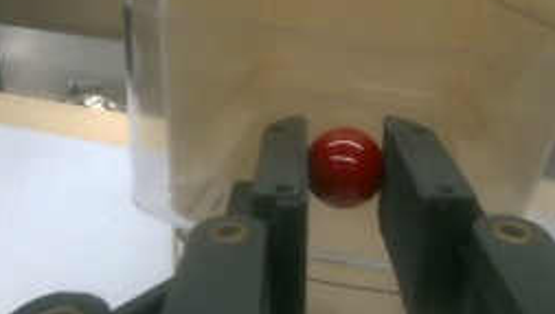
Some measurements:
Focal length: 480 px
Check: point (51,80) nearer than 100in to camera? Reply YES or NO.
YES
For this image, determine the depth of point (281,301). Tell me briefly.
The camera is separated from point (281,301) by 3.0in.
So how far away from us is point (428,268) in this picture? Tell me briefly.
The camera's distance to point (428,268) comes out to 3.0in.
Report the depth value at point (51,34). Tell me briefly.
In this image, the depth of point (51,34) is roughly 67.7in.
How far away does point (71,119) sit from the point where this was shot? Tell me briefly.
Looking through the camera, point (71,119) is about 18.4in away.
